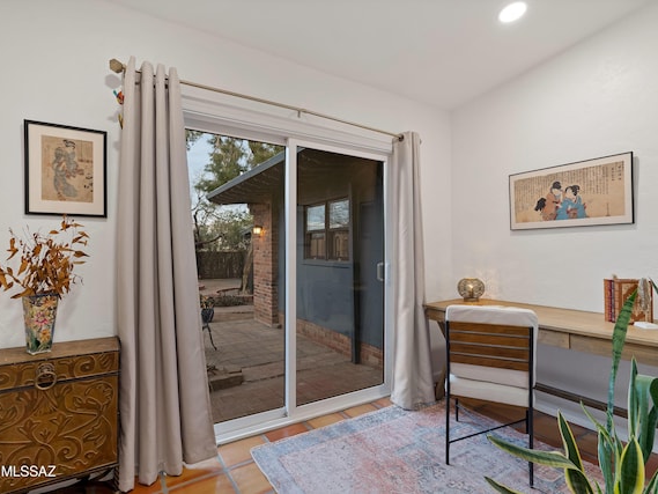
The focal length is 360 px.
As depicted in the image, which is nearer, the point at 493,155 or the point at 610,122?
the point at 610,122

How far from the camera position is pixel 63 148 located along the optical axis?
193cm

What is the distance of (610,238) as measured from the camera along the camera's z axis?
2447mm

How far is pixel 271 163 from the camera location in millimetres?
2726

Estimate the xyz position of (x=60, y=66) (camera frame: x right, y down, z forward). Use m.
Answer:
(-1.46, -0.98, 1.93)

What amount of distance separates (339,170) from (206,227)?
48.8 inches

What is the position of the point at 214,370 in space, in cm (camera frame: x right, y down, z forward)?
(-81, 88, 252)

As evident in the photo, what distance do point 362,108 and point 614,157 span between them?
1827 millimetres

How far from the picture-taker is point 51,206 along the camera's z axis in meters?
1.91

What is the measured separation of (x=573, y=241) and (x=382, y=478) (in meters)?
2.11

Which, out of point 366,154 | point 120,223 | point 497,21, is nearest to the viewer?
point 120,223

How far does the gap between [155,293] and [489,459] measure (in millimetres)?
2209

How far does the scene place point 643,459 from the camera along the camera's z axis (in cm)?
107

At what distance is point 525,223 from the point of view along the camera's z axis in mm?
2938

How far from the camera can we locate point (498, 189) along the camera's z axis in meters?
3.16

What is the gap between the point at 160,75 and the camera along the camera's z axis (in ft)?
6.57

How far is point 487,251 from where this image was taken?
3257 millimetres

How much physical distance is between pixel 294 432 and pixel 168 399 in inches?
37.1

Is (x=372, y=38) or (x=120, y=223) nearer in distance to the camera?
(x=120, y=223)

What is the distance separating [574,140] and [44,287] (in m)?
3.50

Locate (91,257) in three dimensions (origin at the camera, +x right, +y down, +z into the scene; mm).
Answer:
(-1340, 59, 2005)

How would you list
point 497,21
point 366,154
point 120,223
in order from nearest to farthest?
point 120,223
point 497,21
point 366,154

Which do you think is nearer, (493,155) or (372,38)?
(372,38)
